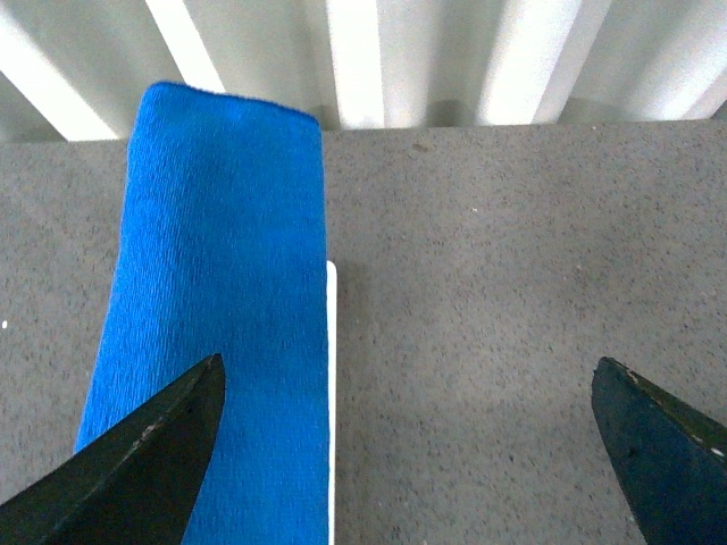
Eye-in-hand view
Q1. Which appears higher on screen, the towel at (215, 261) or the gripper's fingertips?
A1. The towel at (215, 261).

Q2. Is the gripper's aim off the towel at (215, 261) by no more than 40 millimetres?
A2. No

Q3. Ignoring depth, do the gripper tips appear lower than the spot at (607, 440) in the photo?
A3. No.

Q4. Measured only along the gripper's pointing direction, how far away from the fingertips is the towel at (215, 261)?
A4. Roughly 12 centimetres.

